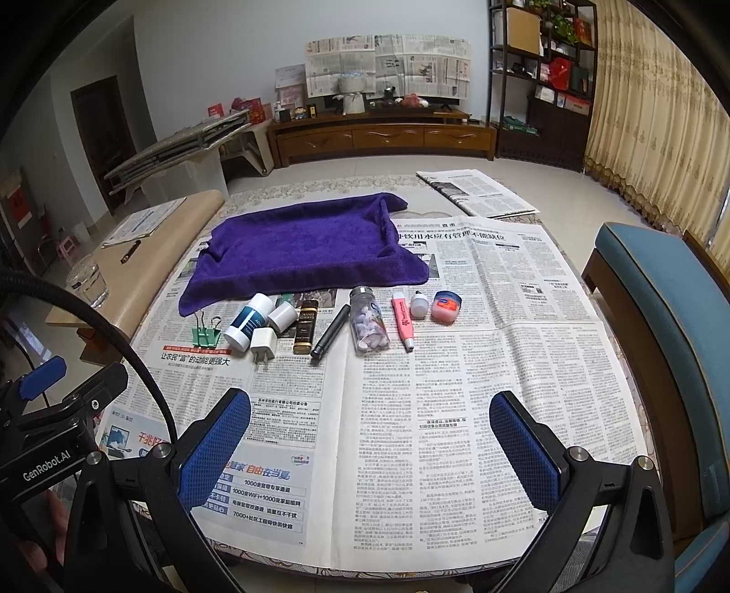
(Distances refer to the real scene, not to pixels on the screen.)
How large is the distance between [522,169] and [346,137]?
144.7 cm

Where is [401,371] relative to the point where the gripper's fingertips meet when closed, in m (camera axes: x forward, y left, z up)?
(0.176, -0.033, -0.029)

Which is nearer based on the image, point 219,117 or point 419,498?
point 419,498

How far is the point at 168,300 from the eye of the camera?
416 millimetres

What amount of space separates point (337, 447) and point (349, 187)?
58.6cm

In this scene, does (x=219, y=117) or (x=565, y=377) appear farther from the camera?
(x=219, y=117)

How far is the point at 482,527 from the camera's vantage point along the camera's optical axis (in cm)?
18.4

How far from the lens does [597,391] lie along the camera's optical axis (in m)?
0.252

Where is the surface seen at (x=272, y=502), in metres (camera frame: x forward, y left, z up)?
(0.212, 0.094, -0.183)

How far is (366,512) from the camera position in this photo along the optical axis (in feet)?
0.676

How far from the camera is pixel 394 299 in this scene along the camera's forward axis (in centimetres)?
36.4

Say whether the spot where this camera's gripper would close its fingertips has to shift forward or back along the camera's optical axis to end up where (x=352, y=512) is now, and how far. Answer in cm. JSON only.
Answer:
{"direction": "forward", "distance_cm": 7.7}

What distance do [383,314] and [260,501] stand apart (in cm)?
26.5

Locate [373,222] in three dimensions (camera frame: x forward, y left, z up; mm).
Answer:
(502, -7, 164)

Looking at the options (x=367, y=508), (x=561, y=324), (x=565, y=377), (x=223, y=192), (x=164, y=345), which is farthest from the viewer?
(x=223, y=192)

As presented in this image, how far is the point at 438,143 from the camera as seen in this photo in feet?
6.203

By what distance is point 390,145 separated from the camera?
1.927 metres

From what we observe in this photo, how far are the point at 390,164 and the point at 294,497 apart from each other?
2.064m

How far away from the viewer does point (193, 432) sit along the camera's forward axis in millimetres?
71

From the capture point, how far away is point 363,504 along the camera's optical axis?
21.2cm

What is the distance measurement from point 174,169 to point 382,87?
5.289 feet

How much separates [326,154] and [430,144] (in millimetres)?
837

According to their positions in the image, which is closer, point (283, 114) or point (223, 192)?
point (223, 192)

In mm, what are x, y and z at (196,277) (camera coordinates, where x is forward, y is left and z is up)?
(395, 283, 57)

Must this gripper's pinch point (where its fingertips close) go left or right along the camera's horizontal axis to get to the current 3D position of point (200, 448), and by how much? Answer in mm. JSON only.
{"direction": "left", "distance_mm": 52}

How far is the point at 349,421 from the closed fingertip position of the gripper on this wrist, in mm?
160

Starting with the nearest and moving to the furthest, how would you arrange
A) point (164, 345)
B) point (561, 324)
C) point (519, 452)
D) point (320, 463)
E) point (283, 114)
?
point (519, 452) < point (320, 463) < point (561, 324) < point (164, 345) < point (283, 114)
